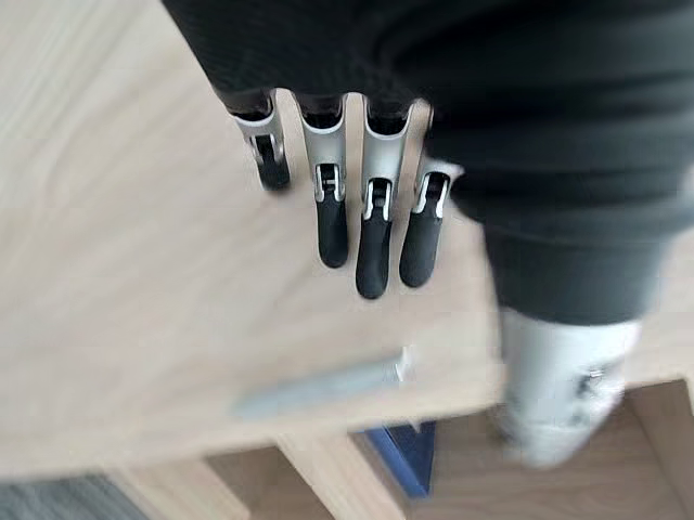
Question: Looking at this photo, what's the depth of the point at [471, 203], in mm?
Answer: 65

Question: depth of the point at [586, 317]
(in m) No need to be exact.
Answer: 0.06

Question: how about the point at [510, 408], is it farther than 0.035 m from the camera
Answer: yes

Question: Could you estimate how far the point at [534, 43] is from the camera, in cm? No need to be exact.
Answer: 4

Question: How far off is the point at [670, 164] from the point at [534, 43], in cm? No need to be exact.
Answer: 3

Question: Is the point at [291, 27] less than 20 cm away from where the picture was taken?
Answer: yes

